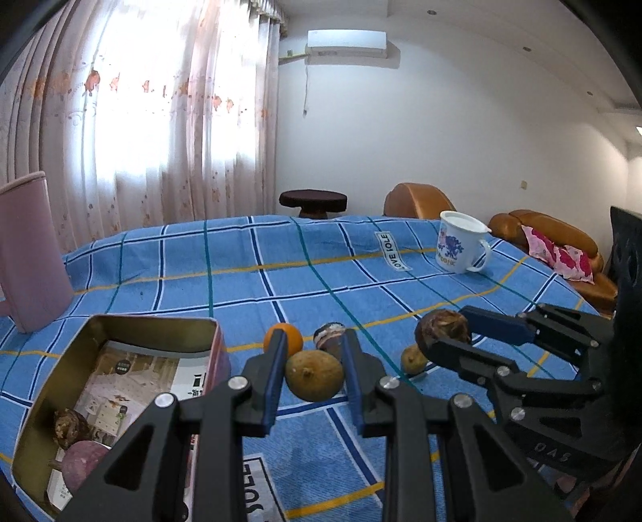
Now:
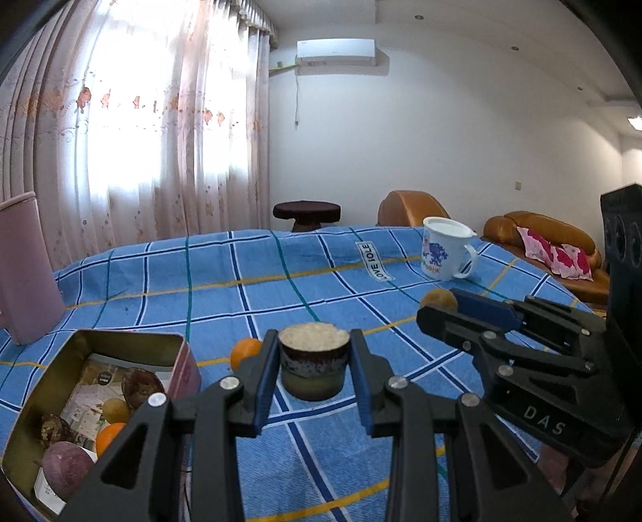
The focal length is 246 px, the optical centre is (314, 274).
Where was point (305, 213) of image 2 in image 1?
[312, 202]
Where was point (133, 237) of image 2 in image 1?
[139, 222]
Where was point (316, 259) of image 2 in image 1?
[336, 247]
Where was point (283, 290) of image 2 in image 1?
[306, 276]
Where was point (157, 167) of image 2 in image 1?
[165, 152]
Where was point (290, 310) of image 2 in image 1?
[315, 296]
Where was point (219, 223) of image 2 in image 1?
[225, 209]
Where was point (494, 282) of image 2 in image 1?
[505, 277]
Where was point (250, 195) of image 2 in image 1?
[257, 183]
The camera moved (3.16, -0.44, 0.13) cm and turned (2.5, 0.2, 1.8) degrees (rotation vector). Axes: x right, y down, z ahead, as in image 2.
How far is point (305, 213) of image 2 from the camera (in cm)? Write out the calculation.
Match in image 1: (312, 202)
Lens distortion: small
Without the rotation = (312, 202) rotated by (-2.5, -0.2, -1.8) degrees = (309, 214)
Disparity in x = 309 - 305 = 4 px, too small to triangulate
Depth ~ 201.0 cm
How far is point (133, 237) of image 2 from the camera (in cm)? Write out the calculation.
Match in image 1: (139, 222)
Lens distortion: too large to triangulate
Depth ~ 96.8 cm
